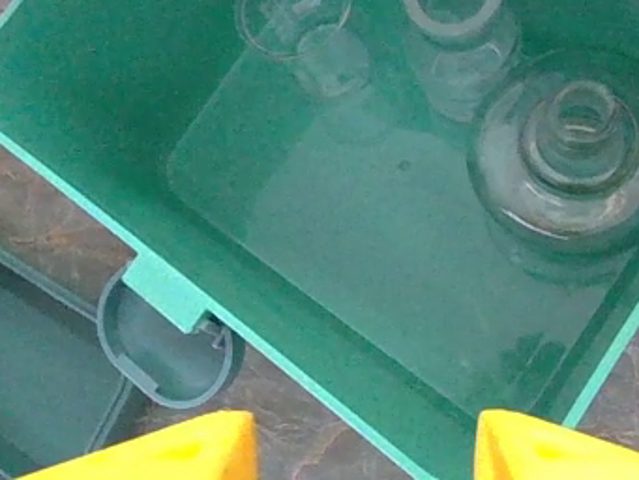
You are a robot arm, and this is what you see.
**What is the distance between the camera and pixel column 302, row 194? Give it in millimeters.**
334 mm

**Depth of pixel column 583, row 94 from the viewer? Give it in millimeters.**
227 mm

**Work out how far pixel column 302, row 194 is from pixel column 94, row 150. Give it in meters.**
0.092 m

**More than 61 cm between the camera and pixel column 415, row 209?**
no

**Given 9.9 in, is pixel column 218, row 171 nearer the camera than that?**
no

